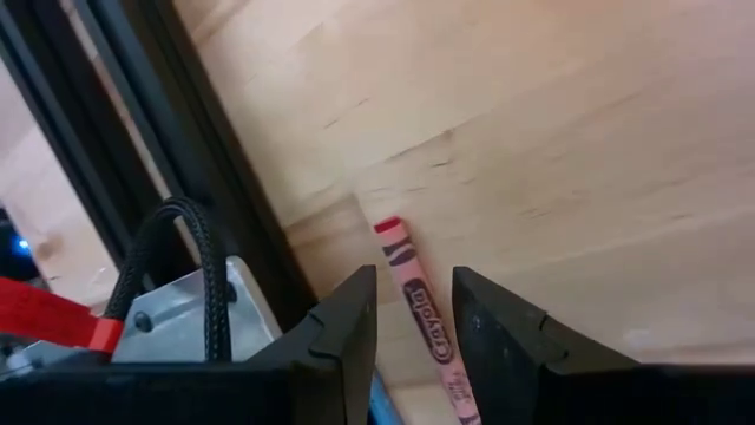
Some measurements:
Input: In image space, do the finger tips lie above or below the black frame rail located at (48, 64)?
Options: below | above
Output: below
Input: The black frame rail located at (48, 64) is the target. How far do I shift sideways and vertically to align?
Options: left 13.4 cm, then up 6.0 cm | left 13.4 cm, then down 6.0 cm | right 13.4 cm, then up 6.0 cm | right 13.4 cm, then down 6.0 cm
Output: left 13.4 cm, then up 6.0 cm
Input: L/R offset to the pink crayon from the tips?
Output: Left 0.1 cm
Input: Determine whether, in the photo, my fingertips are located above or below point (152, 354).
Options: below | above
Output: above
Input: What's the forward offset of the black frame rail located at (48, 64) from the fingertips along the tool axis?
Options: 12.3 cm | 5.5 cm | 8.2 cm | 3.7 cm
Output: 5.5 cm
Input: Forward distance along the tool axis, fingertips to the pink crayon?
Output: 1.1 cm
